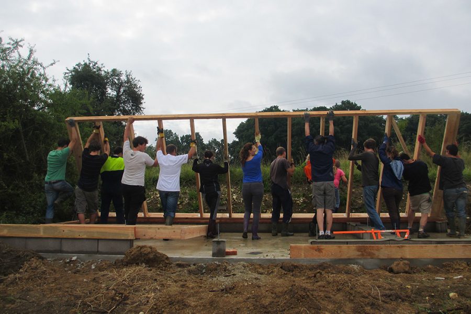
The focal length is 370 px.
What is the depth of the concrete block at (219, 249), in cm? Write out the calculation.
Edge pixels: (218, 238), (218, 257)
Real span ≈ 26.6 cm
Span in the image = 257 - 238 = 19 px
Distance from the camera = focal length · real span / span in the image = 370 · 26.6 / 19 = 518.0 cm
